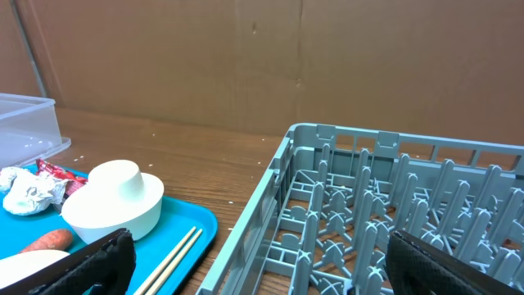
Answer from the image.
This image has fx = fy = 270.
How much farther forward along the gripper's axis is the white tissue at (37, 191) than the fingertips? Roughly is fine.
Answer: Along the gripper's pointing direction, the white tissue at (37, 191) lies ahead of the fingertips by 24 centimeters.
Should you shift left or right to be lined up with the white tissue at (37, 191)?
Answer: Horizontally, the white tissue at (37, 191) is offset from the gripper to the left.
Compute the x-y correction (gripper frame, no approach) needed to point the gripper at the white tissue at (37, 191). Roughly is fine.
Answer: To center the white tissue at (37, 191) on the tool axis, the gripper moves 31 centimeters to the left and 14 centimeters down.
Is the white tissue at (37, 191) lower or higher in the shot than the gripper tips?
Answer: In the shot, the white tissue at (37, 191) appears higher than the gripper tips.
